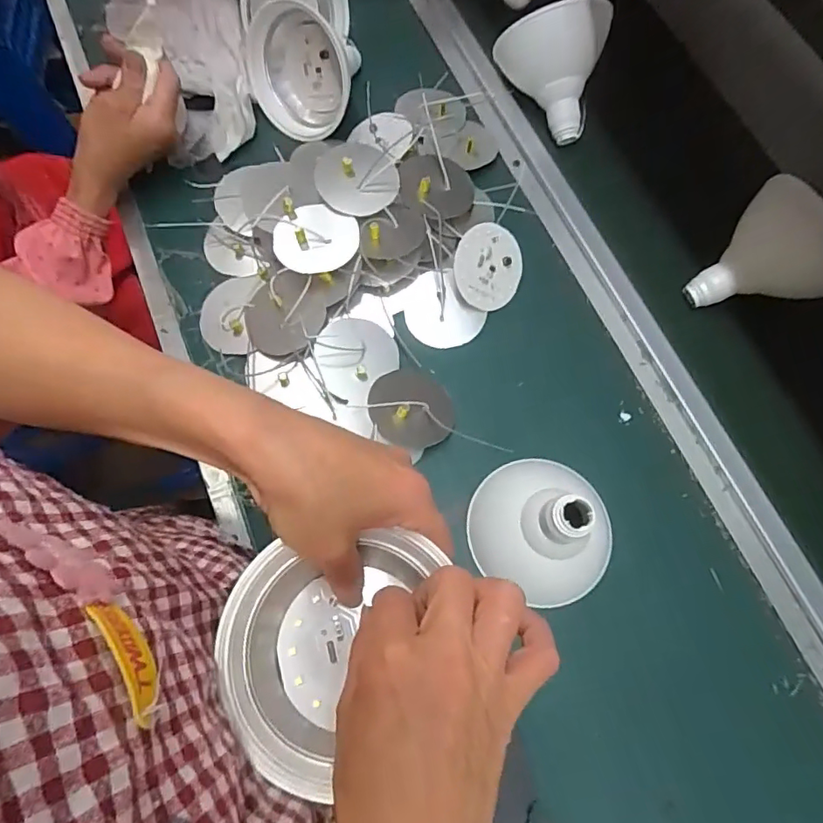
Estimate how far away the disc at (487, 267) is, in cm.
48.7
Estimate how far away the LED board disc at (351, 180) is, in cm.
48.2
